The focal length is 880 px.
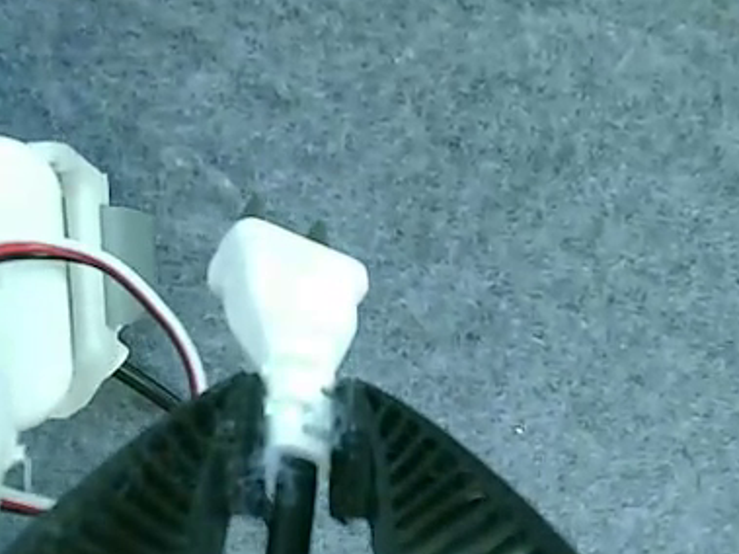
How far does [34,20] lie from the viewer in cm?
21.4

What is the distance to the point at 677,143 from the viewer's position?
0.24 m

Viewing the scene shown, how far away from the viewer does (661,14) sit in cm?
23.1

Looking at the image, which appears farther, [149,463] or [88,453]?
[88,453]

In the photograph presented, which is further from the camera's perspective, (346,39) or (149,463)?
(346,39)

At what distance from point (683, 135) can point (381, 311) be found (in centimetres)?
9.4

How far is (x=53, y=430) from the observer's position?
238 mm

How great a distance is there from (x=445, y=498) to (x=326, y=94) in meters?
0.14

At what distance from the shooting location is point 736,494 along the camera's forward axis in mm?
266

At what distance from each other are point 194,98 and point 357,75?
0.139 ft

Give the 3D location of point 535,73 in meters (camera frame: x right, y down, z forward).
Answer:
(0.044, -0.054, 0.230)

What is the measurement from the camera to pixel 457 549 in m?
0.10

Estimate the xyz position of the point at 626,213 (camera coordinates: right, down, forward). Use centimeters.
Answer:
(7.0, -1.7, 24.2)

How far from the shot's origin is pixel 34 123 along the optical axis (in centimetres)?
21.9

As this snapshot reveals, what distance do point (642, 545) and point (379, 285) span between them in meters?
0.11

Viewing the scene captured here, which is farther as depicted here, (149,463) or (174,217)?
(174,217)

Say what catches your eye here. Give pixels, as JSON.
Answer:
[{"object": "white two-prong plug", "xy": [287, 291]}]

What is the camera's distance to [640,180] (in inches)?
9.46
